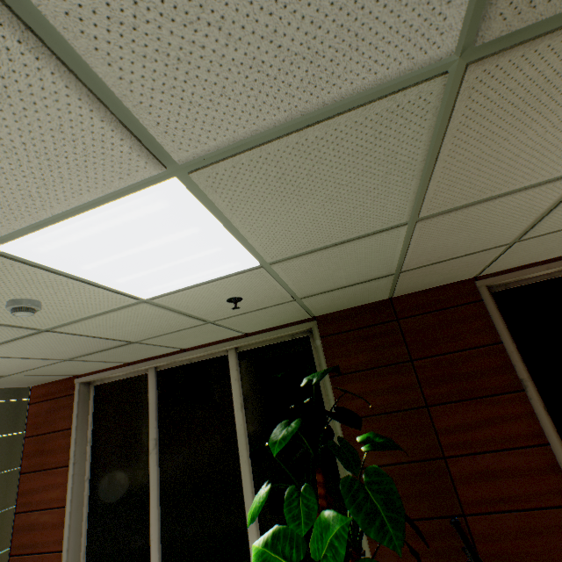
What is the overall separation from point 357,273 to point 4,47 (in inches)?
91.2

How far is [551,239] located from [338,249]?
2.20m

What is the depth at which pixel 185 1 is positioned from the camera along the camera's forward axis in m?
0.62

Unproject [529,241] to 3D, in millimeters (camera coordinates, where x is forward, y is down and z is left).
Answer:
(2523, -359, -2228)

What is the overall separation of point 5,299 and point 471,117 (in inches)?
104

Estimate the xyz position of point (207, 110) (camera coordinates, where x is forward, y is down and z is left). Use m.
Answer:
(0.86, -0.52, 0.22)

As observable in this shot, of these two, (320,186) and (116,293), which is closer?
(320,186)

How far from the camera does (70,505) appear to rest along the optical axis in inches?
155

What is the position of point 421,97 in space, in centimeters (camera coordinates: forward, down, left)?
(96, -62, -48)

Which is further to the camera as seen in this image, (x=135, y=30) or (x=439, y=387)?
(x=439, y=387)

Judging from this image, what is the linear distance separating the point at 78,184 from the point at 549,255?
425cm

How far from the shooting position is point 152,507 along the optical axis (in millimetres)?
3764

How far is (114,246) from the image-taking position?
1435mm

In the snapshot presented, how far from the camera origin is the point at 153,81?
759mm

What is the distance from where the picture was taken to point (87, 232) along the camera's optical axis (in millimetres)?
1293

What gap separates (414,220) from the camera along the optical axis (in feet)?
5.91

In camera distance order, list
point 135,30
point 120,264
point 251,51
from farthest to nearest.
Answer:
1. point 120,264
2. point 251,51
3. point 135,30

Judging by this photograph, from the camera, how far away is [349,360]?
3510 millimetres

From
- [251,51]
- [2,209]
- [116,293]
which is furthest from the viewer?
[116,293]

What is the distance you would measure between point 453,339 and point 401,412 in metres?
1.03

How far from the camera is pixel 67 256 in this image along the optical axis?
1.44 meters

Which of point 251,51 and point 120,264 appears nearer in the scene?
point 251,51

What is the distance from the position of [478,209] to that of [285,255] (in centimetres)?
126
